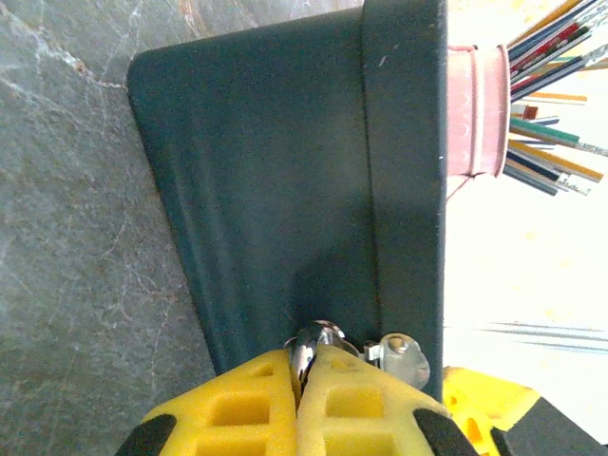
- the padlock at (318, 337) to the spot at (318, 174) dist: 0.040 m.
- deeper object, the padlock at (318, 337) vs the spot at (212, 362): The spot at (212, 362).
- farther one between the spot at (318, 174) and the spot at (239, 288): The spot at (239, 288).
- camera-nearest of the spot at (190, 265) and the spot at (390, 295): The spot at (390, 295).
- the spot at (224, 179) observed depth: 0.091 m.
